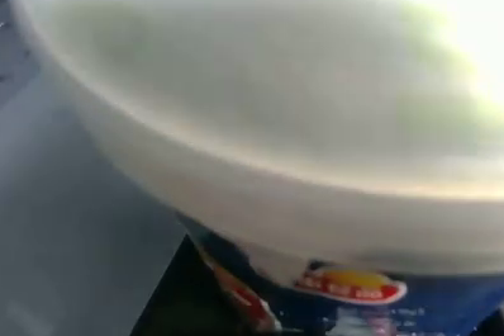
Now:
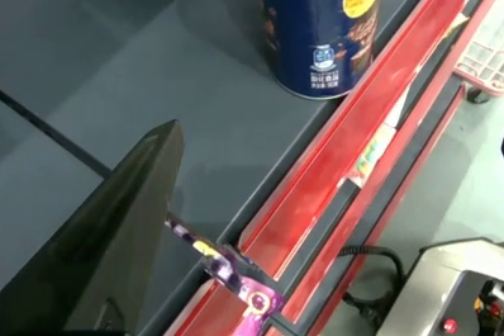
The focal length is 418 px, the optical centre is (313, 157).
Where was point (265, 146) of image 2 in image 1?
out of view
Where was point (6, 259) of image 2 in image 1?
out of view
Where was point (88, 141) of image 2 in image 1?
out of view
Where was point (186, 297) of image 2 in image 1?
out of view
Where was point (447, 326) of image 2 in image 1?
out of view
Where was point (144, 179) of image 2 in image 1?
on the gripper
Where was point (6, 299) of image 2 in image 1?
on the gripper
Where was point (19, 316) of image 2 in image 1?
on the gripper
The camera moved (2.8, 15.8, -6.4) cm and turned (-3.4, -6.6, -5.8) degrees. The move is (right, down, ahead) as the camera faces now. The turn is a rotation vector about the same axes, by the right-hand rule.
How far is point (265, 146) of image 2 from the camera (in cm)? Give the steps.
Match in image 1: out of view, so can't triangulate
Depth ≈ 24.6 cm
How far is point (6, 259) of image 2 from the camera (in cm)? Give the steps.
Match in image 1: out of view, so can't triangulate
Depth ≈ 21.8 cm
